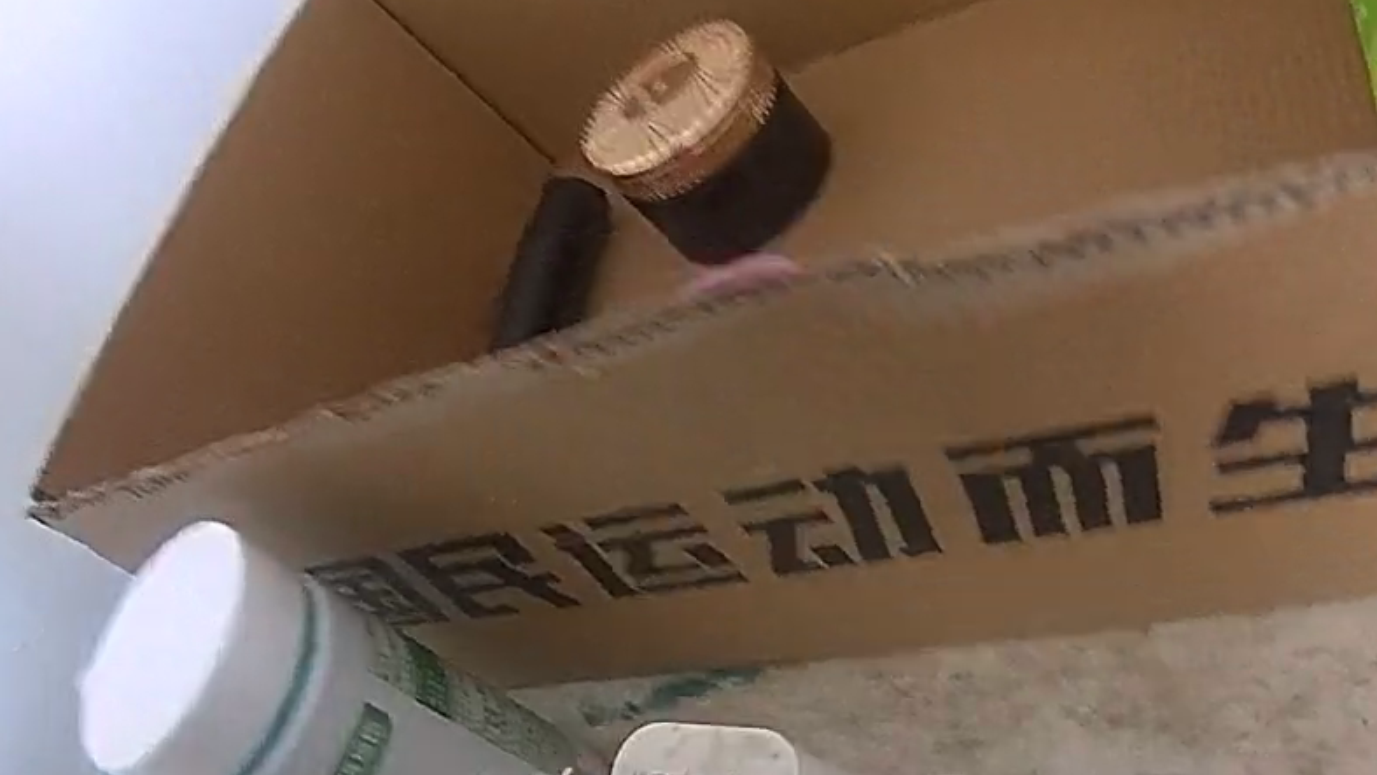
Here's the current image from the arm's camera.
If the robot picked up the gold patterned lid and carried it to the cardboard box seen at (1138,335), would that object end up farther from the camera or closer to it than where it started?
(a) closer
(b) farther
a

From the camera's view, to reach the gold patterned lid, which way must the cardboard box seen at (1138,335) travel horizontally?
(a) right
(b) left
b

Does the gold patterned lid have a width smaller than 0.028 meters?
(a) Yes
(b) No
b

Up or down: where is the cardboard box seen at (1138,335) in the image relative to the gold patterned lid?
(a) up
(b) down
b

